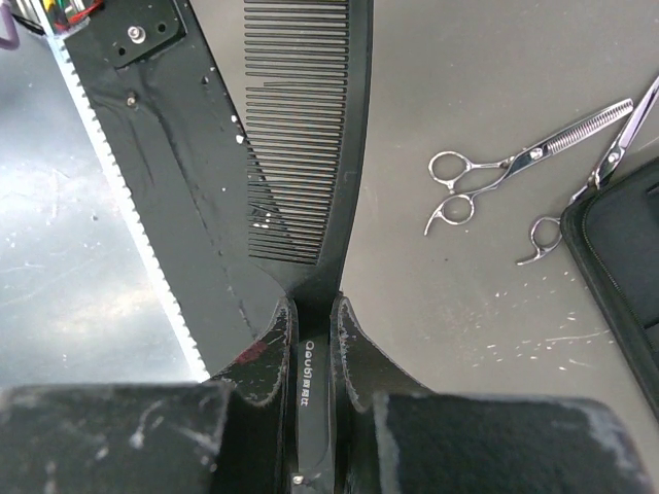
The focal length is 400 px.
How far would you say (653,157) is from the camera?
0.285m

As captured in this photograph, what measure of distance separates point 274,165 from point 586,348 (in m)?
0.294

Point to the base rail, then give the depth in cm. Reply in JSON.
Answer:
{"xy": [154, 154], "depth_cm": 34.2}

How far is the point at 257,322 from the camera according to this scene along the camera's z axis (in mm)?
342

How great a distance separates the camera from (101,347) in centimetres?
37.0

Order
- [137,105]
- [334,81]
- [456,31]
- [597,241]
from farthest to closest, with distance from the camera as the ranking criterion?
[137,105] > [456,31] > [597,241] > [334,81]

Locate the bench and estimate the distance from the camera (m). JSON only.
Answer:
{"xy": [463, 340], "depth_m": 0.319}

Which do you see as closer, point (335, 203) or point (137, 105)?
point (335, 203)

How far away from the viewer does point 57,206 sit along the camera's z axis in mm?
364

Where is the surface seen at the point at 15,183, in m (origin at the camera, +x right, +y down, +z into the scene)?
(-0.291, -0.062, 0.370)

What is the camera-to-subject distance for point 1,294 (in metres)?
0.383

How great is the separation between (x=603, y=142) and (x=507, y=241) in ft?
0.317

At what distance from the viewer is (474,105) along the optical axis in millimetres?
300

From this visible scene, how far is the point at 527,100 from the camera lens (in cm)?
29.4

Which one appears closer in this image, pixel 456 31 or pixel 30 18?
pixel 456 31

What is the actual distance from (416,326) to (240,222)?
0.550 feet

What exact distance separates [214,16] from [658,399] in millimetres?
442

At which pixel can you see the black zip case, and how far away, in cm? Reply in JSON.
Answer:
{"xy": [628, 257], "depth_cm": 27.7}

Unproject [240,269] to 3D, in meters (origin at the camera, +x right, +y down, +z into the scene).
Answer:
(-0.075, 0.016, 0.340)

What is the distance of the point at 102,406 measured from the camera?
0.032 meters
